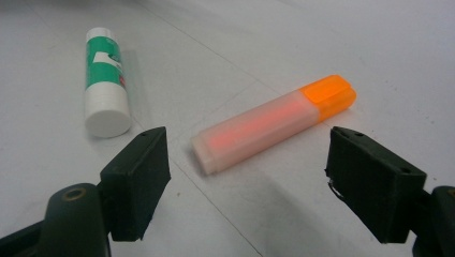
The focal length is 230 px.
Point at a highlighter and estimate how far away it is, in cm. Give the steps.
Location: (274, 121)
Edge pixels: (266, 103), (283, 140)
Span in the image = √((283 − 266)² + (140 − 103)²) = 41 px
Physical span ≈ 2.6 cm
Depth = focal length × physical span / span in the image = 230 × 2.6 / 41 = 14.6 cm
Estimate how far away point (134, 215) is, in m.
0.067
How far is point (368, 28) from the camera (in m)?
0.234
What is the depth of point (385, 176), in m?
0.066
